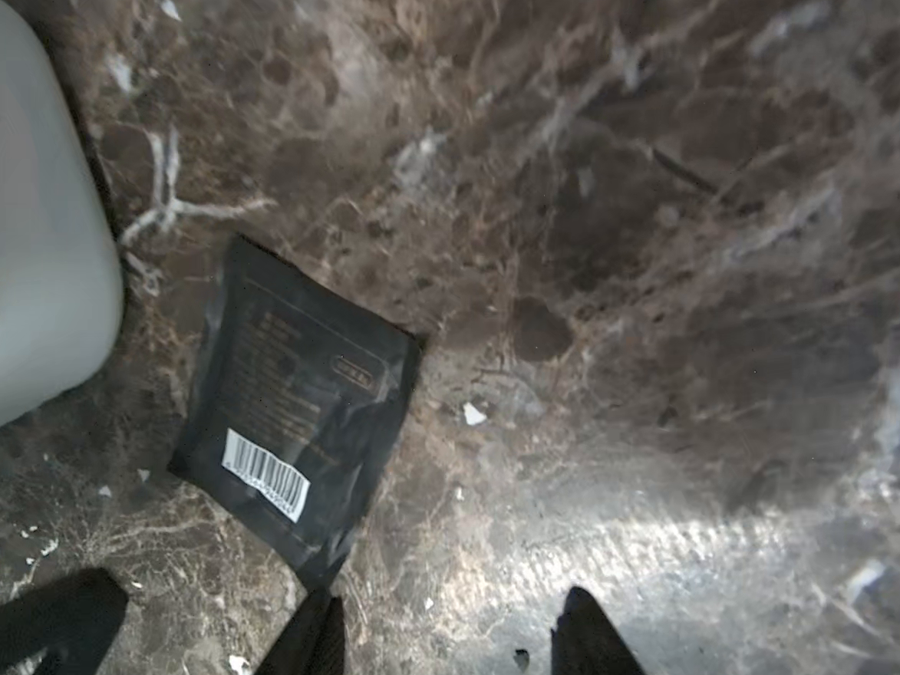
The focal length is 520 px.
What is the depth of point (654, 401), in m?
0.127
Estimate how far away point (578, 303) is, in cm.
13.1
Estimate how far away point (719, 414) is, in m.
0.122
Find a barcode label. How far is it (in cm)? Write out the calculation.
Pixel: (251, 461)
Edge pixels: (225, 440), (304, 503)
Apparent span = √((304 - 225)² + (503 - 440)²) = 101 px
True span ≈ 3.5 cm
Distance from the camera = focal length · true span / apparent span = 520 · 3.5 / 101 = 18.0 cm
